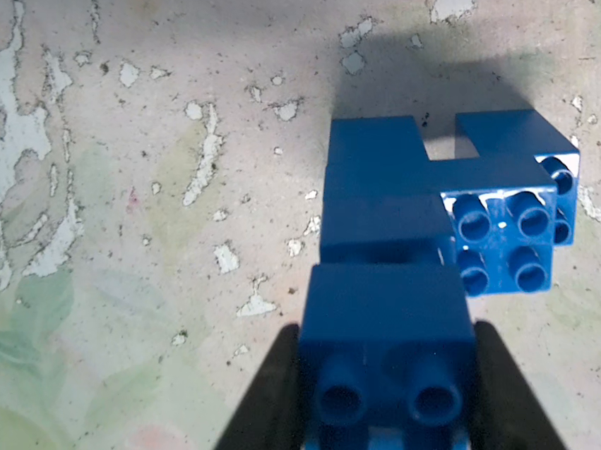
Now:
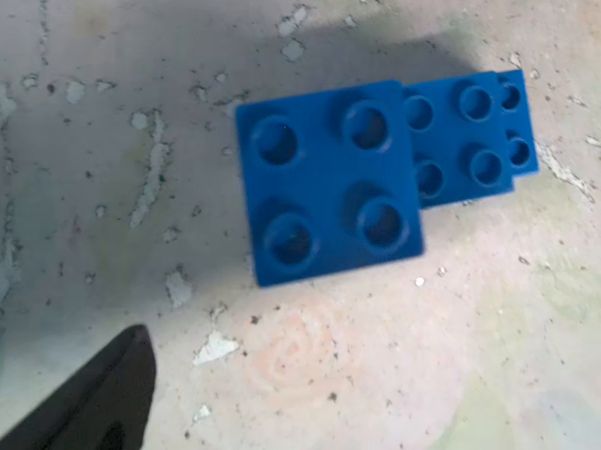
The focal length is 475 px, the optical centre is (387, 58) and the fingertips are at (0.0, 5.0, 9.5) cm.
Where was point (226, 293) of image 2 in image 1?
[268, 268]
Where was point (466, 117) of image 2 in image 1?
[522, 232]
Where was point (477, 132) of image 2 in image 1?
[534, 239]
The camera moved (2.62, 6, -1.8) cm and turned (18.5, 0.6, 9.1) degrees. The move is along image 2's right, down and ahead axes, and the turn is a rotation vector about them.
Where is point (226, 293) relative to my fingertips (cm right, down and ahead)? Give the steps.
Match in image 1: (268, 268)
Lens distortion: small
Corrected for the turn = (268, 268) rotated by (-18.5, -0.6, -9.1) degrees = (290, 515)
Parallax in y = 515 - 293 = 222 px
Pixels from centre = 515 - 58 = 457 px
Depth = (focal length * move down - pixels from centre * move ahead) / parallax = (475 * 6 - 457 * (-1.8)) / 222 = (2850 - (-822.6)) / 222 = 3672.6 / 222 = 16.5 cm
Right of the camera: about -5.6 cm
Down from the camera: about 7.6 cm
Offset = (right, down, depth) - fingertips = (-5.6, 7.6, 16.5) - (0.0, 5.0, 9.5) = (-5.6, 2.6, 7.0) cm
Between the fingers? no
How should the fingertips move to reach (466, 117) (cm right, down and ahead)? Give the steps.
Match in image 1: (522, 232)
Lens distortion: small
Corrected for the turn = (522, 232) rotated by (-18.5, -0.6, -9.1) degrees = (586, 405)
Parallax in y = 405 - 117 = 288 px
Pixels from centre = 405 - 58 = 347 px
Depth = (focal length * move down - pixels from centre * move ahead) / parallax = (475 * 6 - 347 * (-1.8)) / 288 = (2850 - (-624.6)) / 288 = 3474.6 / 288 = 12.1 cm
Right of the camera = (x - centre x) * depth / focal length = (466 - 387) * 12.1 / 475 = 2.0 cm
Down from the camera = (y - centre y) * depth / focal length = (117 - 58) * 12.1 / 475 = 1.5 cm
Offset = (right, down, depth) - fingertips = (2.0, 1.5, 12.1) - (0.0, 5.0, 9.5) = (2.0, -3.5, 2.6) cm
Between the fingers? no
